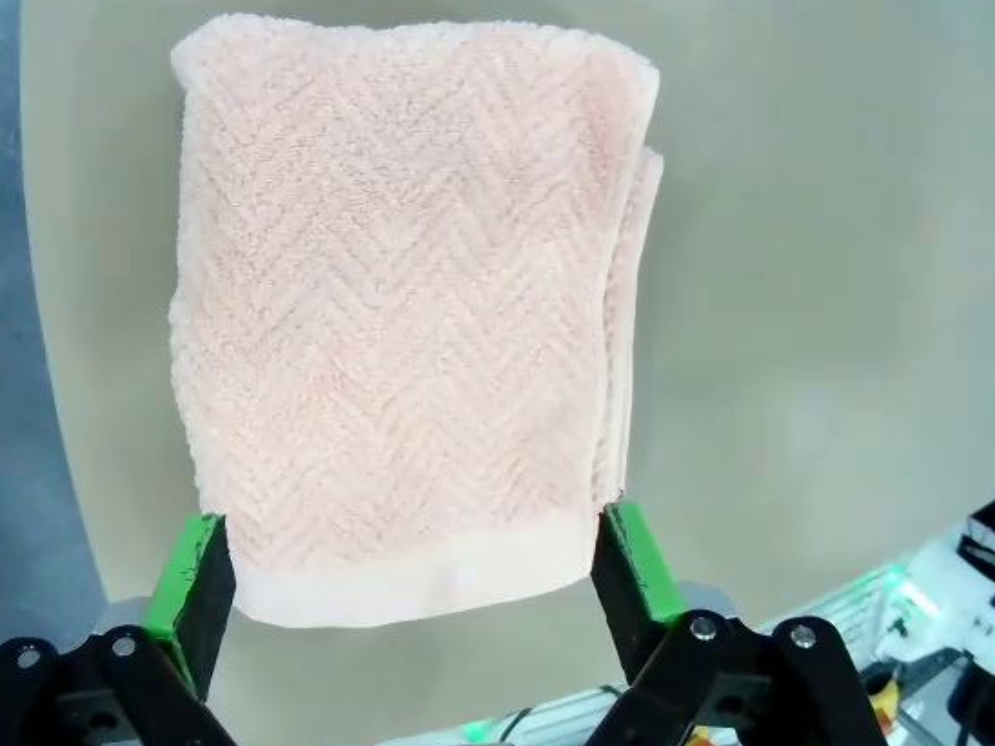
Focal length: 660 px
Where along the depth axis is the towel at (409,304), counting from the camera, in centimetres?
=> 24.9 centimetres
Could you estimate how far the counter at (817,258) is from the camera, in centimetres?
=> 38.3 centimetres
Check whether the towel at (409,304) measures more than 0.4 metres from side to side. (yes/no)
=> no
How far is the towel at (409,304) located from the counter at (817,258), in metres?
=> 0.306 metres
